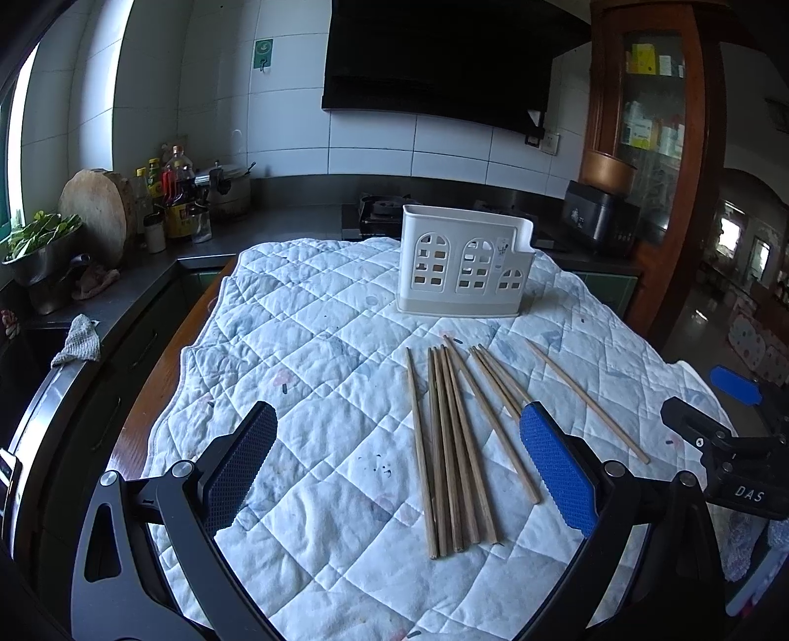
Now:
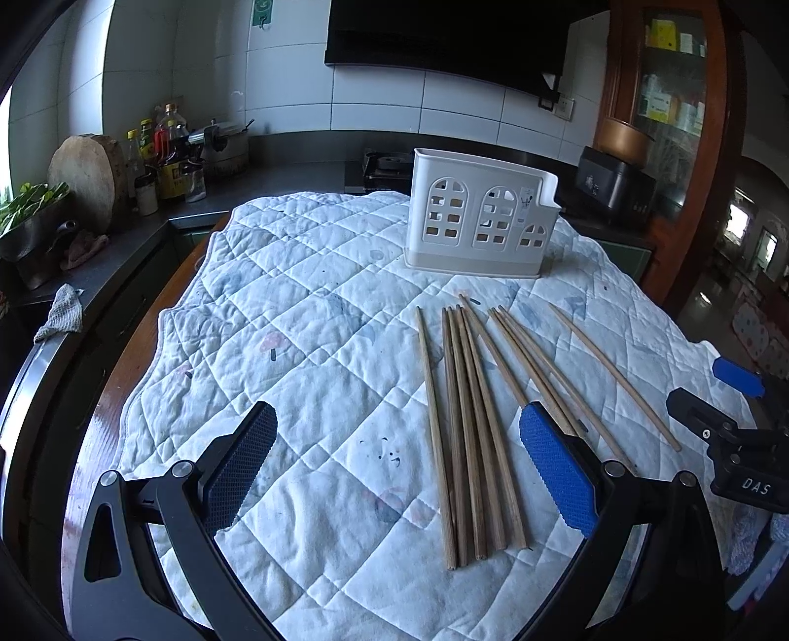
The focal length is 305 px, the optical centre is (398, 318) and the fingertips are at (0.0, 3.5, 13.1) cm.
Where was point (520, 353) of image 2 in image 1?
[496, 384]
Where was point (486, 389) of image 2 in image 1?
[464, 415]
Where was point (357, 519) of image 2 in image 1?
[356, 519]
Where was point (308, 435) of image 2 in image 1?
[316, 453]
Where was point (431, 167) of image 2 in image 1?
[417, 225]
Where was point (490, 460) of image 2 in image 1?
[466, 472]
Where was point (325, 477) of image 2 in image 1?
[330, 486]
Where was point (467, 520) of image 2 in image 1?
[446, 520]
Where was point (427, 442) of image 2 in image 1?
[414, 458]
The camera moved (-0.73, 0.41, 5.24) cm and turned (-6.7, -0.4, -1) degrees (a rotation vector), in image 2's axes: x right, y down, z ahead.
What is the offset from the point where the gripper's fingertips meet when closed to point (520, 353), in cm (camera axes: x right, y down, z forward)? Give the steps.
Match in image 1: (496, 384)
Lens distortion: too large to triangulate
Depth by eye ~ 27.0 cm
Right of the camera ~ 11.6 cm
Down from the camera ~ 3.3 cm
Offset = (right, down, depth) - fingertips = (11.6, 3.3, 27.0) - (0.0, 3.5, 13.1) = (11.6, -0.2, 13.9) cm
Between the fingers? no
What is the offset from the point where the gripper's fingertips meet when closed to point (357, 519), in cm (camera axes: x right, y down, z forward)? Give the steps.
Match in image 1: (356, 519)
Lens distortion: too large to triangulate
Depth by eye ~ 15.3 cm
Right of the camera ~ -2.5 cm
Down from the camera ~ 12.1 cm
Offset = (right, down, depth) - fingertips = (-2.5, 12.1, 15.3) - (0.0, 3.5, 13.1) = (-2.5, 8.6, 2.2) cm
Between the fingers? no
